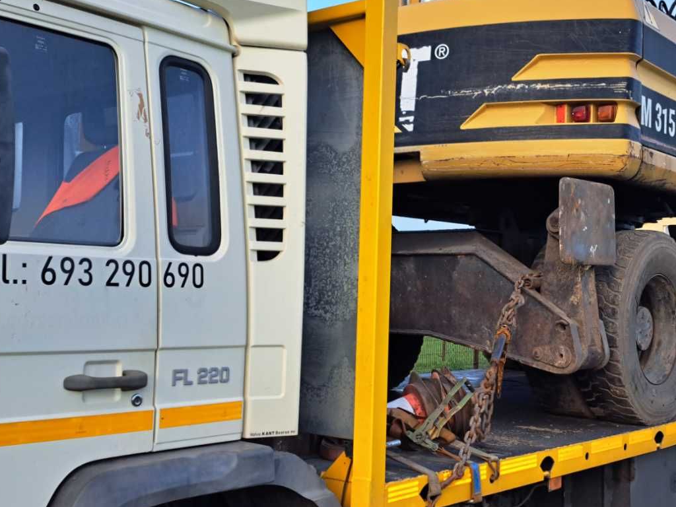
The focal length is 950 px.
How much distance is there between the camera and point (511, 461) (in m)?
3.93

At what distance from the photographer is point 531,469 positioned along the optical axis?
4.02m

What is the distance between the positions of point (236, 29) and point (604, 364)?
8.21 feet

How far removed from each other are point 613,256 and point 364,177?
1.72 meters

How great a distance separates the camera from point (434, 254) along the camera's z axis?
4.54 metres

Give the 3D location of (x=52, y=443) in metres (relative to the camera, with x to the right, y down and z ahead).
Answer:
(-0.74, 0.50, 2.48)

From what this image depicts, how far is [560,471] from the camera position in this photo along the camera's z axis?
418cm

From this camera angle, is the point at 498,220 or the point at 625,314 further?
the point at 498,220

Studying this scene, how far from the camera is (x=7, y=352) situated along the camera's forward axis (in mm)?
2398

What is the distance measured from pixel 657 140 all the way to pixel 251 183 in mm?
2829

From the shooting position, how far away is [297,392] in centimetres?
316

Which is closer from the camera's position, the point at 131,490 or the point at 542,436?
the point at 131,490

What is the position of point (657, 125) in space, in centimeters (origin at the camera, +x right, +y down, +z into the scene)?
(171, -68, 504)

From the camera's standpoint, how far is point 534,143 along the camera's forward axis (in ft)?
15.7

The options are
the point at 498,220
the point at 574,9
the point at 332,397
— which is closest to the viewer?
the point at 332,397

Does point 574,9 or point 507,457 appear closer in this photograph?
point 507,457

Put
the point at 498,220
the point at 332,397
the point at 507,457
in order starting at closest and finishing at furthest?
the point at 332,397
the point at 507,457
the point at 498,220

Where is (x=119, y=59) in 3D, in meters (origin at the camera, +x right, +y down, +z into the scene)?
(-0.63, -0.56, 2.78)

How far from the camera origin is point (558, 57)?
4.77m

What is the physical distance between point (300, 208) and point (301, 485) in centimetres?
90

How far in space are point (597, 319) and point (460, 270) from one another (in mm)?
683

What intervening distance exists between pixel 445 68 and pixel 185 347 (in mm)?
2743

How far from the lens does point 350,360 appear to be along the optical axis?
10.8ft
